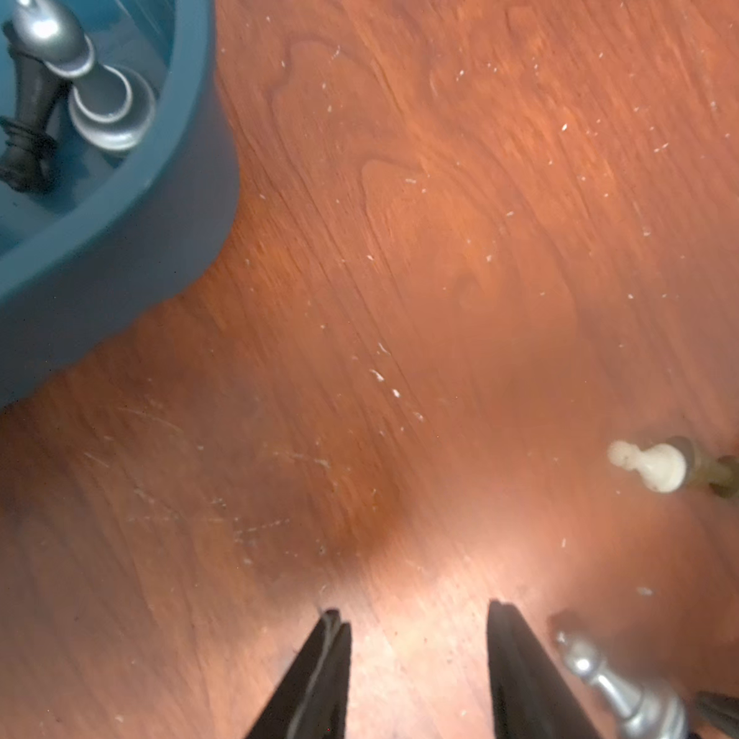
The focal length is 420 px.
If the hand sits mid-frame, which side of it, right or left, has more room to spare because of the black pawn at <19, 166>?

Right

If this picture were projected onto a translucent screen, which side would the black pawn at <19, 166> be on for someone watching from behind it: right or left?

Right

